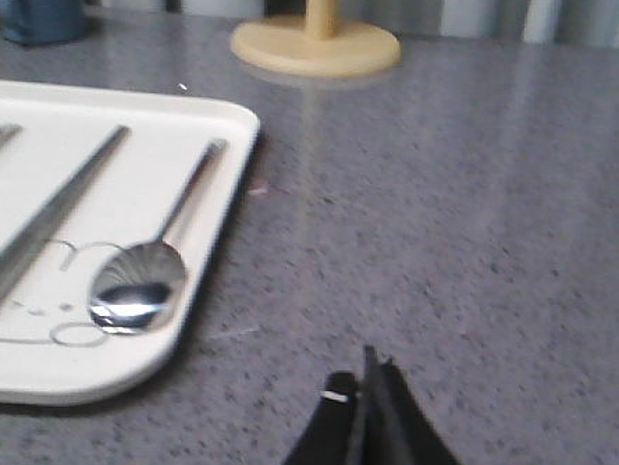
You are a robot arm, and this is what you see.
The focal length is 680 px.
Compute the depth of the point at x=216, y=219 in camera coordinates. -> 32.8 cm
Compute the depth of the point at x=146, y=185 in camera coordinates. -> 37.6 cm
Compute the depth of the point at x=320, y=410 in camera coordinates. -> 9.8 cm
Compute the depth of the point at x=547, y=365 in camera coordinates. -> 26.7 cm
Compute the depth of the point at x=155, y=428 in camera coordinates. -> 23.6 cm
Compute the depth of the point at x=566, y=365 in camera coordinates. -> 26.7 cm
